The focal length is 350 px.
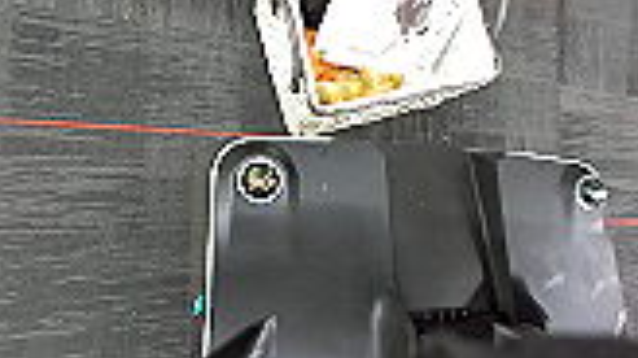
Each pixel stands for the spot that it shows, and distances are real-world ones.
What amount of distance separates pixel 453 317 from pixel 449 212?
0.154m

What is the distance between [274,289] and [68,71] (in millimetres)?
527

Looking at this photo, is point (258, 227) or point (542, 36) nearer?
point (258, 227)

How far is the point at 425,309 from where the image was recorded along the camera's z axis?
1.562ft

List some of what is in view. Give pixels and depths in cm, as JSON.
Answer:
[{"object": "basket", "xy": [387, 56], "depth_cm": 64.9}]

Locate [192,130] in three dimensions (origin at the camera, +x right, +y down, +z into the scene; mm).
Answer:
(-236, -91, 653)

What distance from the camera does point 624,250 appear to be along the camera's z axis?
100.9 centimetres

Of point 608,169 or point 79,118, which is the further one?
point 608,169

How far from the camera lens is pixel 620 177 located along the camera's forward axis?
3.353 ft

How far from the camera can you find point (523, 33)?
94.2 centimetres

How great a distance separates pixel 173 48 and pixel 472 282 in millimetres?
652

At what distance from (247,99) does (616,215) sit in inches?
42.86

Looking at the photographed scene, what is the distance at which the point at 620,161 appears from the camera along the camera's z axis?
1027 mm

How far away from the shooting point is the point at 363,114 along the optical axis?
0.651 meters

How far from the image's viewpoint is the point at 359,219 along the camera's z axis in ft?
1.474

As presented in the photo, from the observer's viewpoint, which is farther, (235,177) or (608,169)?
(608,169)

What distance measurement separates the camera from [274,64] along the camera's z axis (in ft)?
2.219

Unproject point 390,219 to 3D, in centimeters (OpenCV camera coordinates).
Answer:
(10.4, 5.9, 50.3)
